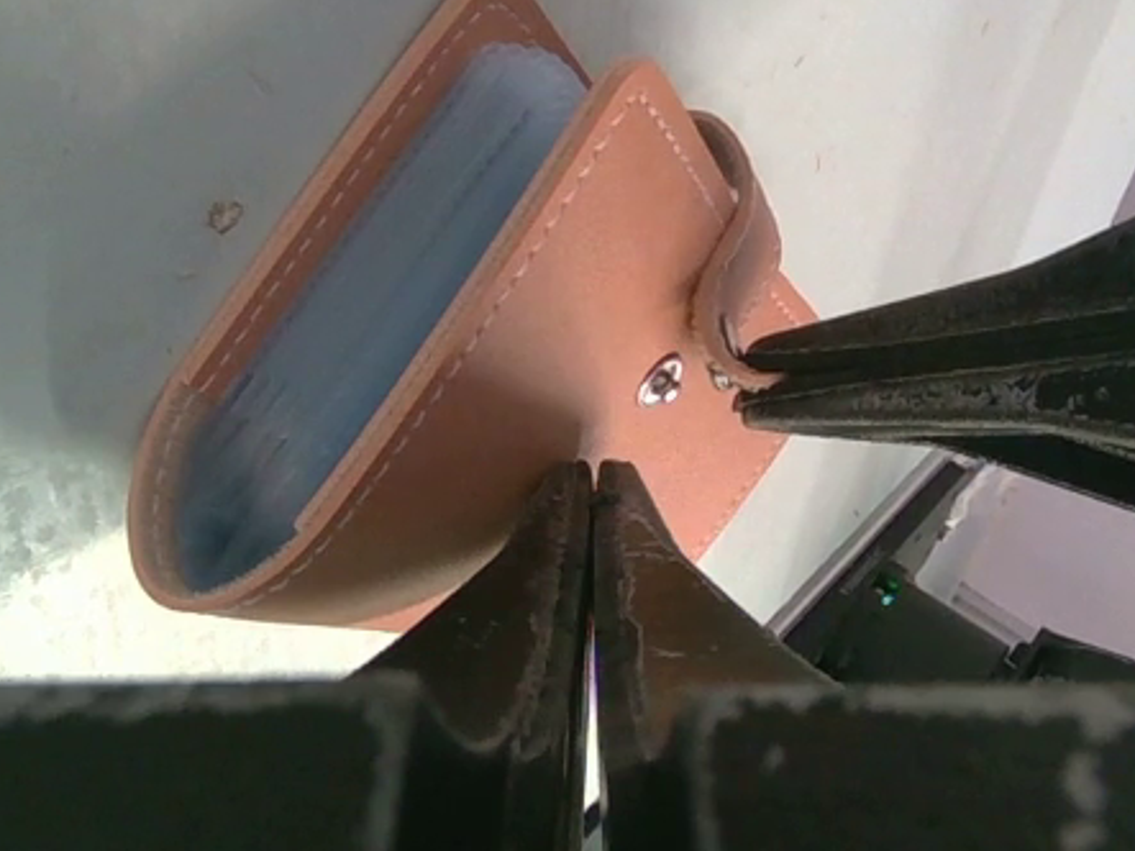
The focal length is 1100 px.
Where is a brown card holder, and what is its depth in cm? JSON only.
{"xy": [628, 280], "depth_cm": 12.8}
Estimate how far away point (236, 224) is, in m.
0.12
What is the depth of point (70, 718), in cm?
3.3
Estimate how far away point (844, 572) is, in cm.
44.5
